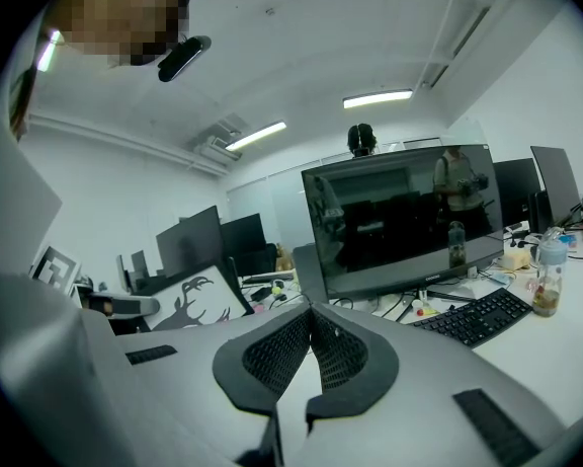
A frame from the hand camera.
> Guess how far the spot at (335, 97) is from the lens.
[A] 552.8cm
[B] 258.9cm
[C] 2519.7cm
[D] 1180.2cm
[B] 258.9cm
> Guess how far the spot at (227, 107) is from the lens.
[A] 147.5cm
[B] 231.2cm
[B] 231.2cm
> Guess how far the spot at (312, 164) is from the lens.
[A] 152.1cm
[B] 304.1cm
[B] 304.1cm
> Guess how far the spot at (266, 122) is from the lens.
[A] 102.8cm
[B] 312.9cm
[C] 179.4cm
[B] 312.9cm
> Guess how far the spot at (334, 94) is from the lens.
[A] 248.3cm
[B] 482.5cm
[A] 248.3cm
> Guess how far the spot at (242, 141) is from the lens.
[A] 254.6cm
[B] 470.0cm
[A] 254.6cm
